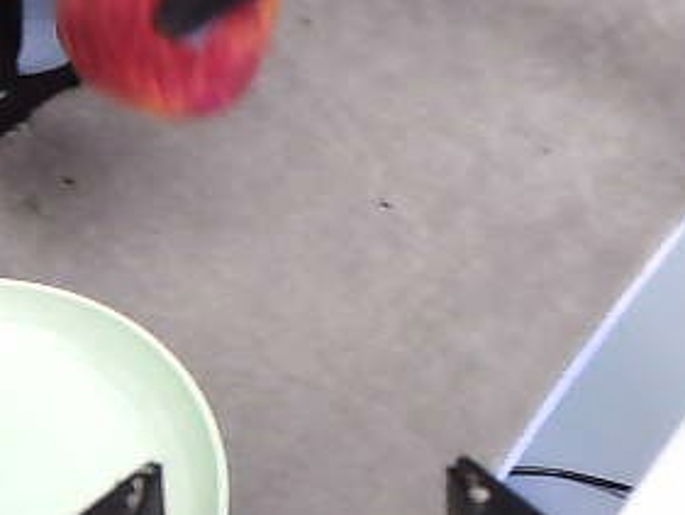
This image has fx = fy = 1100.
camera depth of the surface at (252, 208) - 57 cm
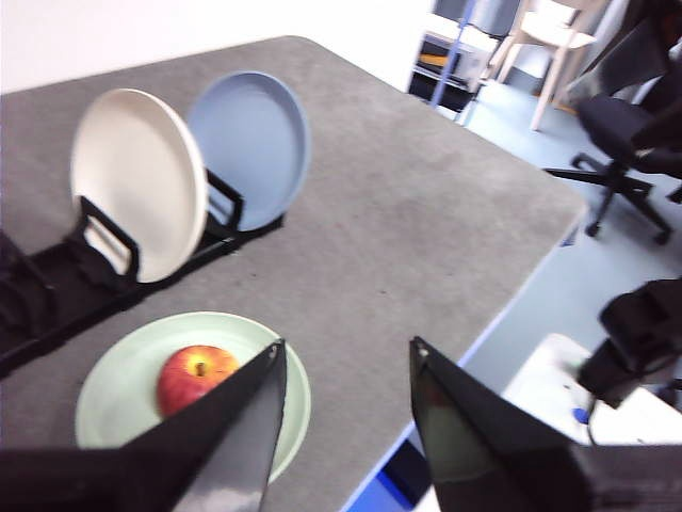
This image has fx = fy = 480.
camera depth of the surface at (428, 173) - 84 cm
